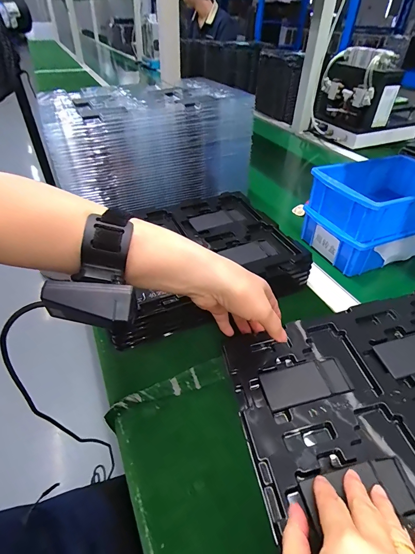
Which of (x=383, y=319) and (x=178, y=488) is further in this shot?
(x=383, y=319)

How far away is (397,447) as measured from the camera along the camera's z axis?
26.7 cm

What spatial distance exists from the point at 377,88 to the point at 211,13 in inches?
59.63

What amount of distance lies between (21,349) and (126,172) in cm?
97.9

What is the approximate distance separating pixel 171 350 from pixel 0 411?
1.126 metres

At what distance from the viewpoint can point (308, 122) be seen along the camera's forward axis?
0.962 metres

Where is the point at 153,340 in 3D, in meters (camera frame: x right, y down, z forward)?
(-0.064, 0.075, 0.370)

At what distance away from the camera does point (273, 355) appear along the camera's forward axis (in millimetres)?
337

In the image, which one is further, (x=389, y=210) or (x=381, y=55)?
(x=381, y=55)

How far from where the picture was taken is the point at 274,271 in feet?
1.314

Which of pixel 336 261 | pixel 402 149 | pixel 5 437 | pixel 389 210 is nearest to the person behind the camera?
pixel 389 210

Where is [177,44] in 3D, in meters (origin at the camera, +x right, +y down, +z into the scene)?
(-0.068, -0.519, 0.694)

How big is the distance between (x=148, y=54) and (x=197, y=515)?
2.129 metres

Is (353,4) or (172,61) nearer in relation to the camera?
(172,61)

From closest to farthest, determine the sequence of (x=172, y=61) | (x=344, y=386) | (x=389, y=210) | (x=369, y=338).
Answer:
(x=344, y=386)
(x=369, y=338)
(x=389, y=210)
(x=172, y=61)

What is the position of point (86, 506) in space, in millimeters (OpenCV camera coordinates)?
(-177, 336, 456)

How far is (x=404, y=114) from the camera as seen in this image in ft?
3.021

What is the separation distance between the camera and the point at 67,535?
0.403 meters

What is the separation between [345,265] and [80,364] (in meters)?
1.069

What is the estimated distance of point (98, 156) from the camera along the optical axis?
45.8cm

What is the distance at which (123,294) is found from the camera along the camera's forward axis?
239mm

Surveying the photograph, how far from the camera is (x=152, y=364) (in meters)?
0.360

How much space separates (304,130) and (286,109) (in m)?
0.189
